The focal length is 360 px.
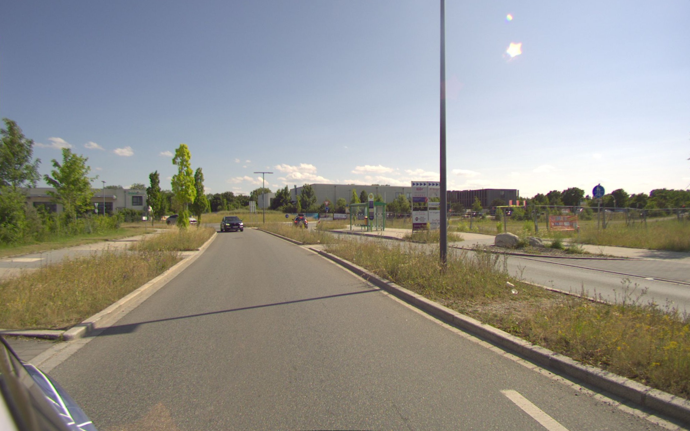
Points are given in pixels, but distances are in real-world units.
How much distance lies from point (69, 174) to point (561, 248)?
3193 centimetres

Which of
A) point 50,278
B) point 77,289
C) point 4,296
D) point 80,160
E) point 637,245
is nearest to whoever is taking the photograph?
point 4,296

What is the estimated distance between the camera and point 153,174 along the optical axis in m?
49.4

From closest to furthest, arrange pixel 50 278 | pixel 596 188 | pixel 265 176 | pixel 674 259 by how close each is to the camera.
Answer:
pixel 50 278, pixel 674 259, pixel 596 188, pixel 265 176

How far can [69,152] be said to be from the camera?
88.3 feet

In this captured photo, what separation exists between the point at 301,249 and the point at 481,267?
10.1 meters

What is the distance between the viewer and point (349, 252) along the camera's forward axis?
11.1 metres

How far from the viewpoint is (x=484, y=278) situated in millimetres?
6685

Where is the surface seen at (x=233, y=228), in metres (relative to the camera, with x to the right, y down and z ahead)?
(-11.28, 1.51, 38.10)

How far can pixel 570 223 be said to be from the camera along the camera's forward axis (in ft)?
73.8

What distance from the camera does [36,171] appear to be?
68.3 ft

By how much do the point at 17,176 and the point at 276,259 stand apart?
17398mm

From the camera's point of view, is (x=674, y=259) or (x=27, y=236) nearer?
(x=674, y=259)

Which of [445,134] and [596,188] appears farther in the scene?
[596,188]

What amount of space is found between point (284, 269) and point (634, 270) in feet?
30.4

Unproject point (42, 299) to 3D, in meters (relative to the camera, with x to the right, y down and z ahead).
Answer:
(-5.35, 1.48, 6.44)

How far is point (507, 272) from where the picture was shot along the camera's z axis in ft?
23.0

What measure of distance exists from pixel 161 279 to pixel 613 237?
17915 mm

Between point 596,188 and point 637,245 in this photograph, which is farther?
point 596,188

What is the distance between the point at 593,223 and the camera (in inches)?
658

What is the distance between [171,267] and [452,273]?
8062 millimetres

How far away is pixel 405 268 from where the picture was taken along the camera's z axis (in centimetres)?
681

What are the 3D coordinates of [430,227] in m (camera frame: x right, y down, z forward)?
(5.50, 0.79, 21.66)
